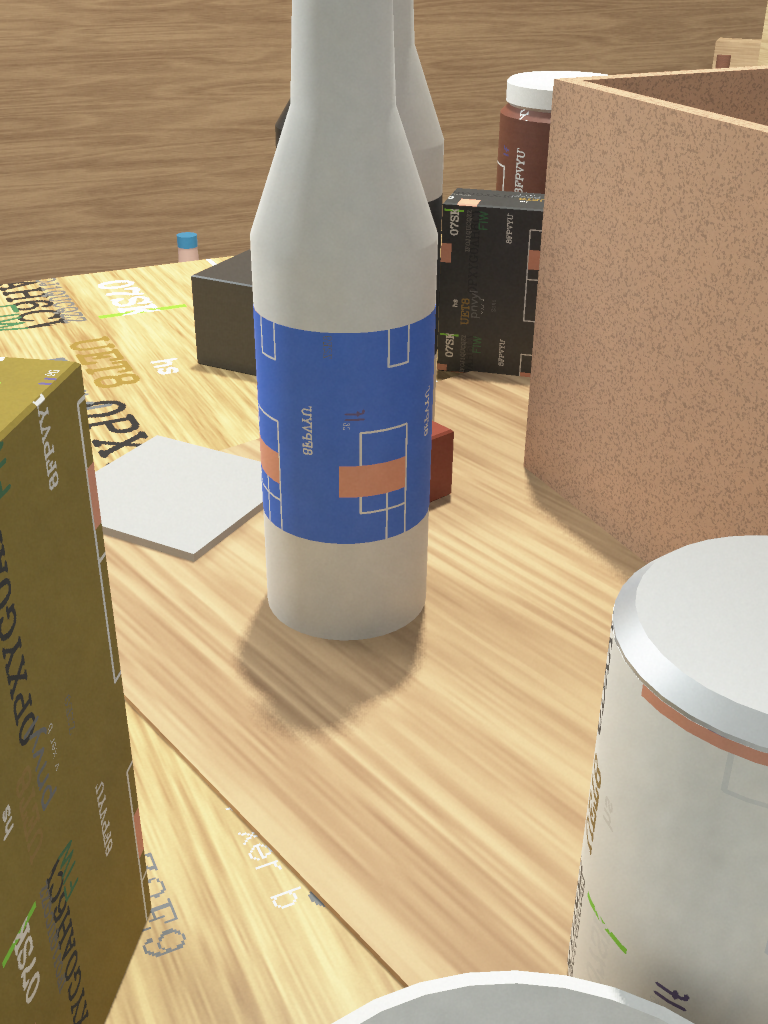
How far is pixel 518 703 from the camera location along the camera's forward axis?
0.369m

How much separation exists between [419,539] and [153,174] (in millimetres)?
2609

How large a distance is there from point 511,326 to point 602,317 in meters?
0.168

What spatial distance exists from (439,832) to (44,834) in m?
0.130

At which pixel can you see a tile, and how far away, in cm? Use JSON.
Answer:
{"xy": [178, 496], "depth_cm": 48.4}

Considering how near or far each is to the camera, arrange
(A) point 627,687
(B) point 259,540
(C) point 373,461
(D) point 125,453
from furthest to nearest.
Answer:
(D) point 125,453, (B) point 259,540, (C) point 373,461, (A) point 627,687

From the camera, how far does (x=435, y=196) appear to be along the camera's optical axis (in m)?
0.493

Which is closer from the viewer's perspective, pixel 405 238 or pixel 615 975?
pixel 615 975

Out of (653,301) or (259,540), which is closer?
(653,301)

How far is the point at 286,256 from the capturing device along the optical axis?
33.6 centimetres

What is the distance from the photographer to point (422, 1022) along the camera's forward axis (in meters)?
0.223

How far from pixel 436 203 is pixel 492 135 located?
109.51 inches

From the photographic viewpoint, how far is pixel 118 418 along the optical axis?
0.569m

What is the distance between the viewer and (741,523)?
39.0 cm

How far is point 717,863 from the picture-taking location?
0.208 meters

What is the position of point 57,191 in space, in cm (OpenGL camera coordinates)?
(-79.4, 77.9, -271.9)

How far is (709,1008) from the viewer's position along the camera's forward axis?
0.224 meters

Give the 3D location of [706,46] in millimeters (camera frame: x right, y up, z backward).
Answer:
(937, 1352, -3250)
